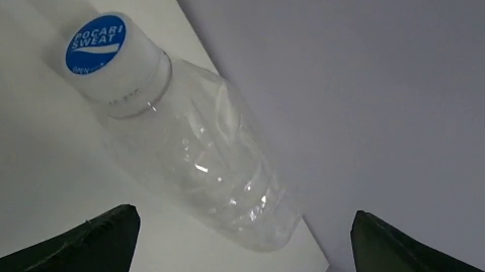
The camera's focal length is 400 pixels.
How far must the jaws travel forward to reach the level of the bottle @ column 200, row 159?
Roughly 68 millimeters.

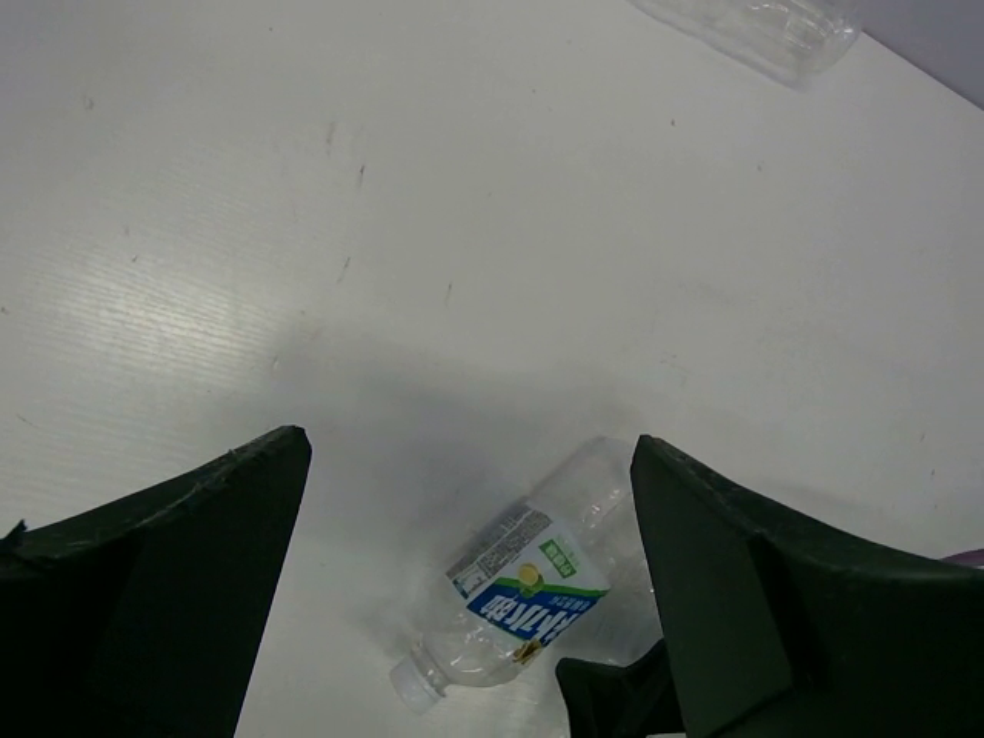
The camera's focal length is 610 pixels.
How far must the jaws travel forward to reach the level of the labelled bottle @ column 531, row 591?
Roughly 35 millimeters.

